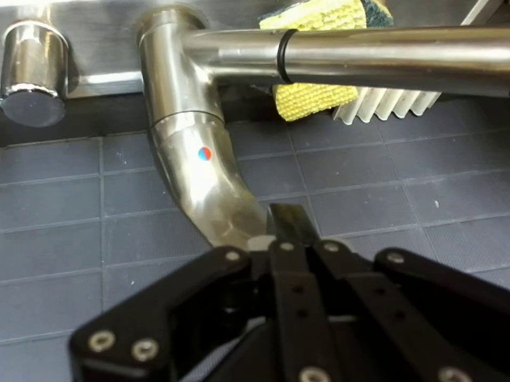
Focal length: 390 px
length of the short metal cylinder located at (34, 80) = 8 centimeters
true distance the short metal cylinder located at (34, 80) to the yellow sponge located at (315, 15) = 19 centimeters
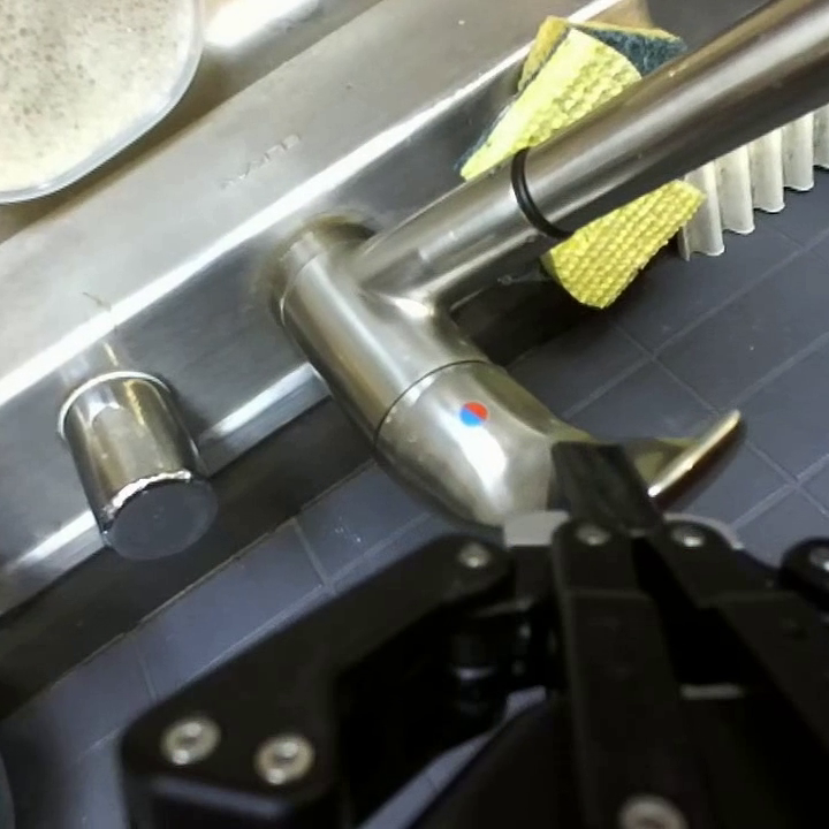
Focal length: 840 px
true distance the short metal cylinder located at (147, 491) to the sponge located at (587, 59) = 22 centimeters
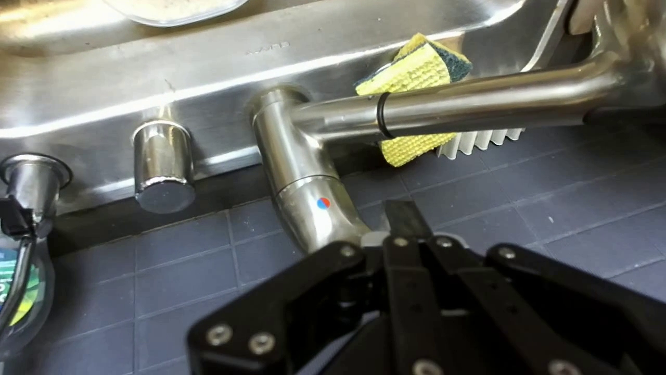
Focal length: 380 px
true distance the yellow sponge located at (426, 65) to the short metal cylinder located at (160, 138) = 22 centimeters
